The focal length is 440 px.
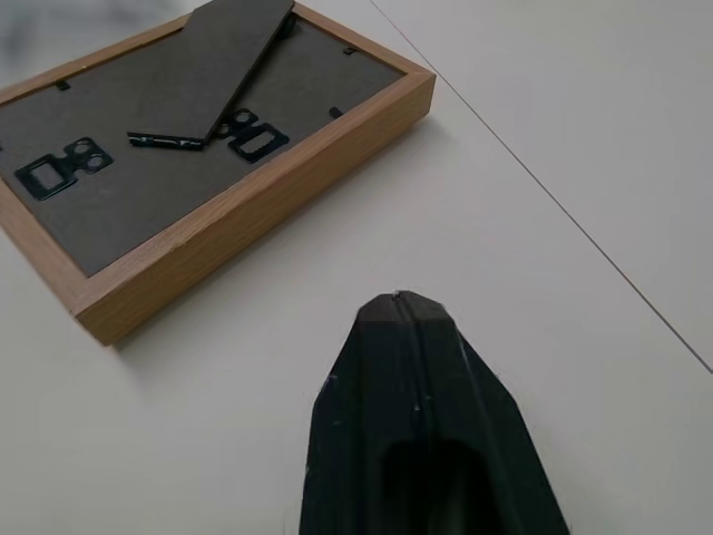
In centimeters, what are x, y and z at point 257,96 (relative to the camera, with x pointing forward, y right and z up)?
(17.9, -3.8, 7.0)

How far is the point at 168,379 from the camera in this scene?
13.1 centimetres

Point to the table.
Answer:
[536,134]

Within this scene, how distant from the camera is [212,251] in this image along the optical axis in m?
0.14

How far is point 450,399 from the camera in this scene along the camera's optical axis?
62mm

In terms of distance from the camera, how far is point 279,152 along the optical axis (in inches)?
6.23

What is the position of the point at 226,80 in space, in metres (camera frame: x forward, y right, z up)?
(0.180, -0.051, 0.077)

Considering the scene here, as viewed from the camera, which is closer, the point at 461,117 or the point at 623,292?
the point at 623,292

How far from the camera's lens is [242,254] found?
0.16 metres

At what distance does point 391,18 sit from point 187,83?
137 mm

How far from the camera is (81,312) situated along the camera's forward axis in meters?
0.12

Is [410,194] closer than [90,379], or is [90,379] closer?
[90,379]

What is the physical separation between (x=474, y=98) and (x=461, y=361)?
18.1 cm

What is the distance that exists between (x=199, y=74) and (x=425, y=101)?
0.10 m

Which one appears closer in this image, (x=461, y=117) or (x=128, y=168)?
(x=128, y=168)

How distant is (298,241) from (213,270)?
1.24 inches

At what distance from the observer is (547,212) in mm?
174

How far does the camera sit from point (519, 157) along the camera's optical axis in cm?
19.1
